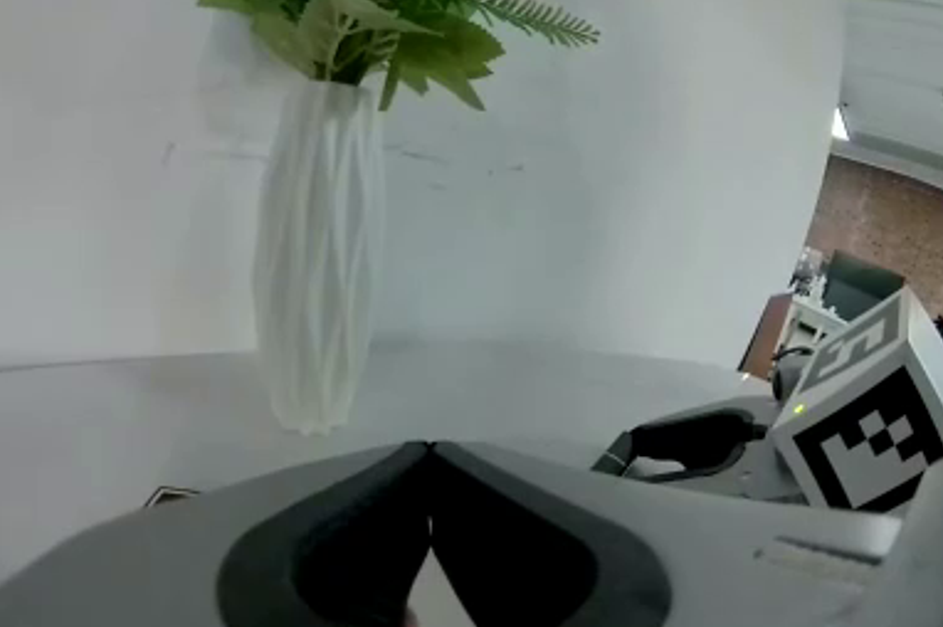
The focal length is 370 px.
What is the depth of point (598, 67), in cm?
34.7
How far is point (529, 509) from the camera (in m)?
0.068
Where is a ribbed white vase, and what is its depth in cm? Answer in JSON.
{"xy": [317, 267], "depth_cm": 17.7}
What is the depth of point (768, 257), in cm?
85.3
